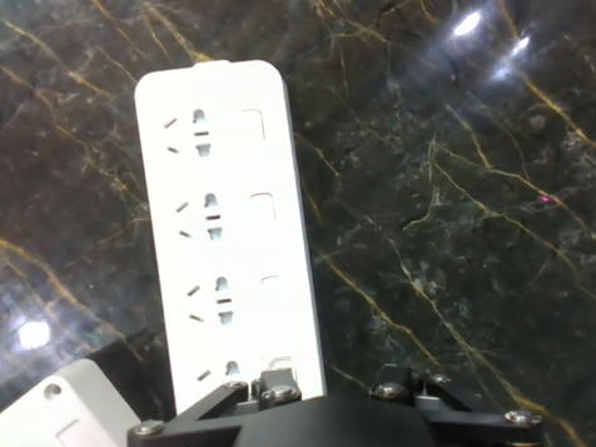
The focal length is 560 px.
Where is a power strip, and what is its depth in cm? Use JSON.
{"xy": [212, 107], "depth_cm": 27.6}
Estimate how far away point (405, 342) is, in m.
0.305
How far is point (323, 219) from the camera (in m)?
0.304
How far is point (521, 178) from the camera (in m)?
0.305
